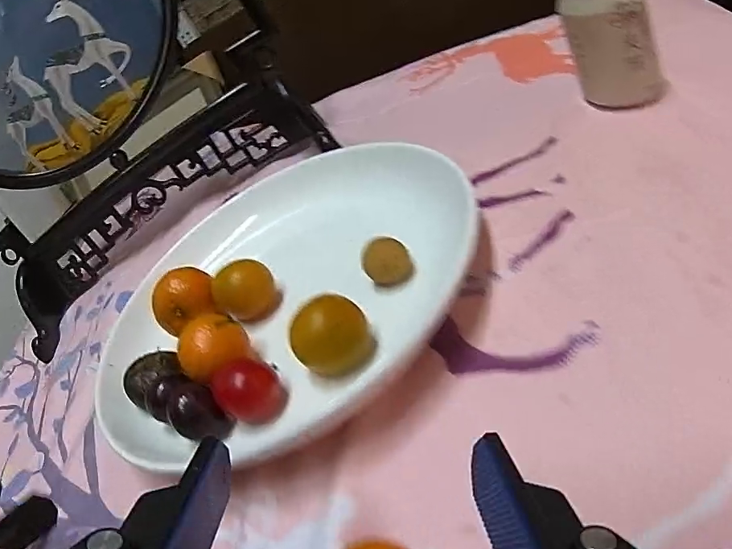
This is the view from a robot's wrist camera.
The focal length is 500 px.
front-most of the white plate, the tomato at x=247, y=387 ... The tomato
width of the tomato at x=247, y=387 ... 31 mm
